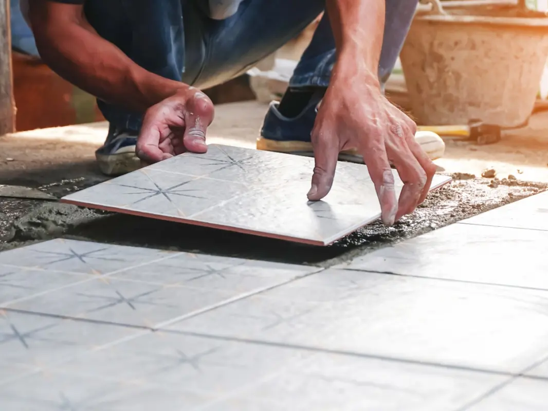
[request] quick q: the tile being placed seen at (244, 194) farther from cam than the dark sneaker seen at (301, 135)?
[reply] No
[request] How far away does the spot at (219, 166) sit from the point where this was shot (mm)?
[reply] Around 1300 mm.
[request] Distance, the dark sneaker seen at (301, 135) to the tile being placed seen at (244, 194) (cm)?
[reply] About 46 cm.
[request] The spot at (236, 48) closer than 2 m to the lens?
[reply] Yes
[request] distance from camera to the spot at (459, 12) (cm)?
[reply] I'd estimate 214 cm.
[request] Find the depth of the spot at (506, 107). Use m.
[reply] I'd say 2.13 m.
